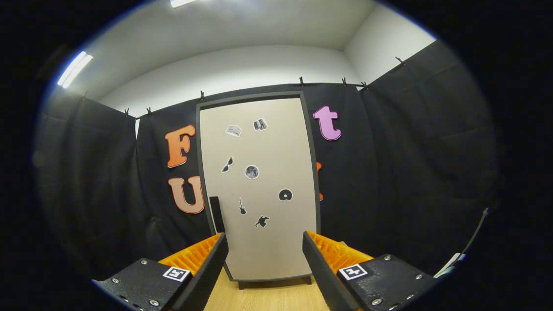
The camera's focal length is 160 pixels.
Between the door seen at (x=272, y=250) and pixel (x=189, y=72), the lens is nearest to the door seen at (x=272, y=250).
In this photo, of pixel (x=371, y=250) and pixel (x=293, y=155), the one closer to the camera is pixel (x=293, y=155).
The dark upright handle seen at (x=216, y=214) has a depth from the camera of 417 millimetres.
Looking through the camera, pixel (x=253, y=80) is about 1299 millimetres away.
